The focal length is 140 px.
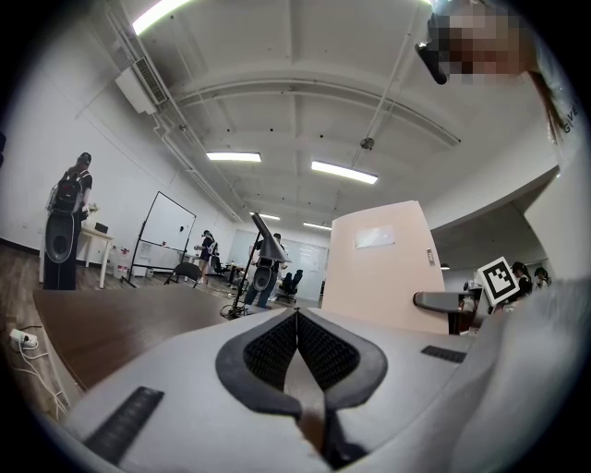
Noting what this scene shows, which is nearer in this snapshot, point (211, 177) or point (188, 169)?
point (188, 169)

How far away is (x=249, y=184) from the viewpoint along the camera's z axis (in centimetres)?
484.6

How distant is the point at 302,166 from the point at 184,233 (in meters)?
3.346

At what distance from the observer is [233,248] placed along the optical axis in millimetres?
5883

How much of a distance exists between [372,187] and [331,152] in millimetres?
1673

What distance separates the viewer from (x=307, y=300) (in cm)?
534.2

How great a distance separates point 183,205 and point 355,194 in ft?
16.851

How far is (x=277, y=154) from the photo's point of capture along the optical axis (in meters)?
3.266

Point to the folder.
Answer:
(383,269)

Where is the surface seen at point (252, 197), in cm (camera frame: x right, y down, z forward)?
(-186.2, -170.2, 573.7)

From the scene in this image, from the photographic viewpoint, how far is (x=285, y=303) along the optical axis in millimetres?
4262

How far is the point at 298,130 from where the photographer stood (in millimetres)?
2475

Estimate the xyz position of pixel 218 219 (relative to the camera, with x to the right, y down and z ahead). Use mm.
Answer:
(-3017, -675, 5010)

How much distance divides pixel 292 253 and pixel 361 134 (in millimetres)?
4895

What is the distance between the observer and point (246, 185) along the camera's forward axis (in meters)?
4.971

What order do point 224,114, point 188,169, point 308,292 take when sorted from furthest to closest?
point 308,292 > point 188,169 > point 224,114

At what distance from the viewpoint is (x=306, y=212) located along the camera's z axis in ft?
19.127

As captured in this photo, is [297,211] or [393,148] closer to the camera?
[393,148]
